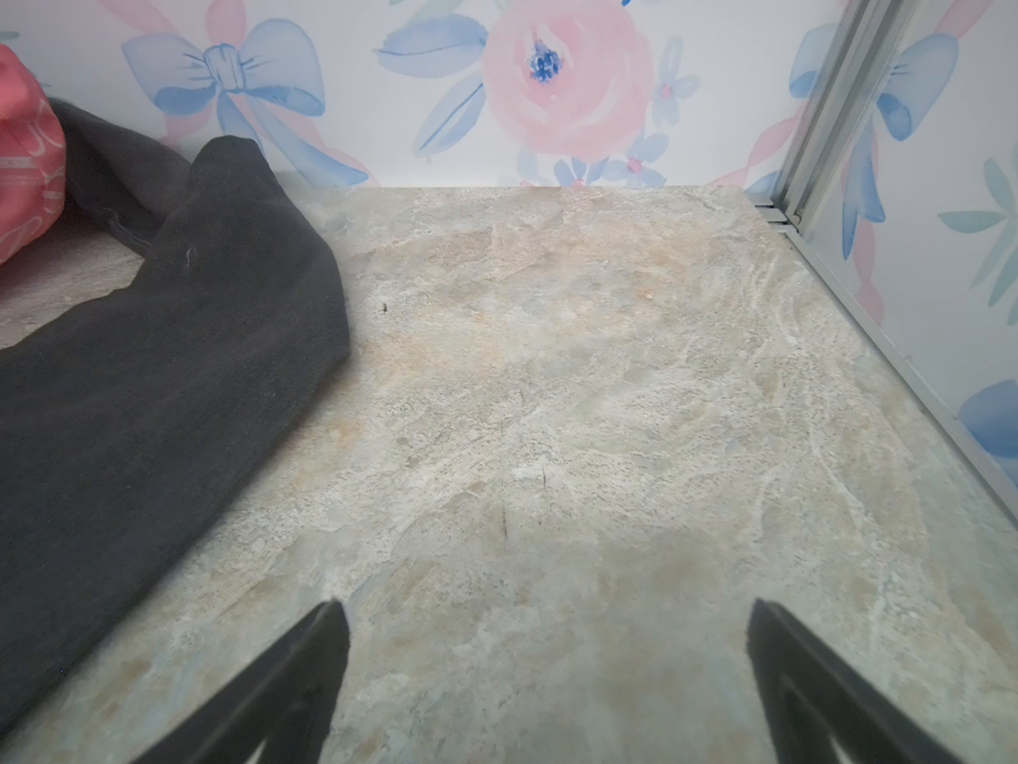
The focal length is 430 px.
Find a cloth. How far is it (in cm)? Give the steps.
Pixel: (133, 409)
Edges: (52, 685), (231, 137)
Apparent span = √((231 - 52)² + (685 - 137)²) = 576 px
Physical span ≈ 30.0 cm
Distance from the camera = focal length × physical span / apparent span = 430 × 30.0 / 576 = 22.4 cm
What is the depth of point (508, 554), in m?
0.179
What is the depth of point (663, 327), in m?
0.276
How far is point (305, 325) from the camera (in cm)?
23.0
